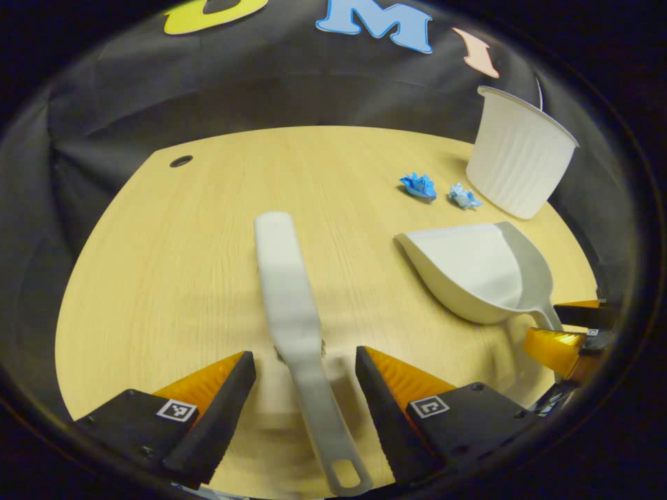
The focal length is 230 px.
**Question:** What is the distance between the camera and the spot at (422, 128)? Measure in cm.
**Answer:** About 59.9 centimeters from the camera.

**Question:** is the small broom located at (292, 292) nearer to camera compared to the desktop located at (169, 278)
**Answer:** yes

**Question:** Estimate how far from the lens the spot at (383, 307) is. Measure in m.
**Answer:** Roughly 0.211 meters from the viewpoint.

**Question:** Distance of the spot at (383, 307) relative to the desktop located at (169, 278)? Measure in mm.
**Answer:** It comes to 239 millimeters.

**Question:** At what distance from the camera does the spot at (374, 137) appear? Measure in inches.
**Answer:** 19.5 inches or so.

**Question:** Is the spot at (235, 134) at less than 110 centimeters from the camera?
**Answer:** yes

